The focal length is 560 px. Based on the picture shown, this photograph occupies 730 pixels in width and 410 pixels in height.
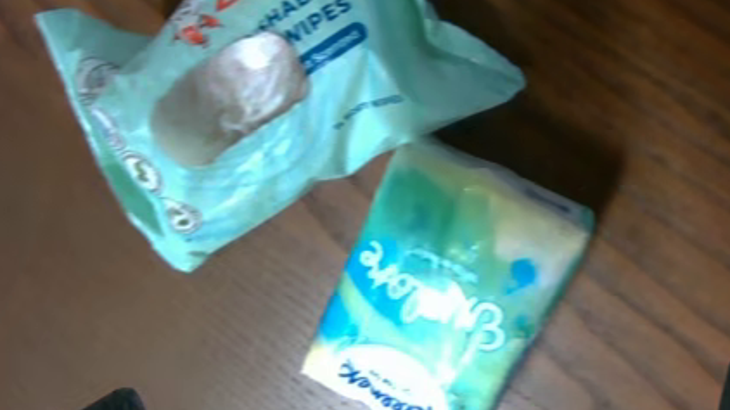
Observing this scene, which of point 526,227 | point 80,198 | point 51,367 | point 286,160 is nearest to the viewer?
point 526,227

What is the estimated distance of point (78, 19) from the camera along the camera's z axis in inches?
6.50

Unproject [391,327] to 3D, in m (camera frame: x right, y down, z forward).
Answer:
(0.007, 0.031, 0.143)

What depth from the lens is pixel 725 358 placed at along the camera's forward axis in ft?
0.455

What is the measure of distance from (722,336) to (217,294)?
0.158 m

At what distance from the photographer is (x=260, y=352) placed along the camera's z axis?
0.651 feet

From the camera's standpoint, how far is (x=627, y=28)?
0.136 m

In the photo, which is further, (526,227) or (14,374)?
(14,374)

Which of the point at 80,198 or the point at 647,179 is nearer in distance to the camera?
the point at 647,179

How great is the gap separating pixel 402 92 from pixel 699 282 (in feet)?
0.301

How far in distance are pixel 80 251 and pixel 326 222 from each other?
0.349ft

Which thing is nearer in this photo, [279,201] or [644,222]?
[644,222]

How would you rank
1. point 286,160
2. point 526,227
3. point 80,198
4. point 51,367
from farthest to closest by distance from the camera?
point 51,367 > point 80,198 > point 286,160 > point 526,227

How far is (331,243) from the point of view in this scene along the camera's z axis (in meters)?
0.180

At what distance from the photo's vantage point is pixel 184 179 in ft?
0.502

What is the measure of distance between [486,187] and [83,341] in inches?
7.17

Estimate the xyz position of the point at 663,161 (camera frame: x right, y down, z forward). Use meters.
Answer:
(0.077, -0.011, 0.137)

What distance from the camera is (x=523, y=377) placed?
0.531ft

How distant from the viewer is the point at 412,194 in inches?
5.39

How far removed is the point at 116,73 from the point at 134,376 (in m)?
0.127

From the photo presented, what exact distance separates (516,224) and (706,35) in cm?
6.6

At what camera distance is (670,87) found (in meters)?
0.134

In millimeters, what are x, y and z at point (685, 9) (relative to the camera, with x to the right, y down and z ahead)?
(78, -48, 130)
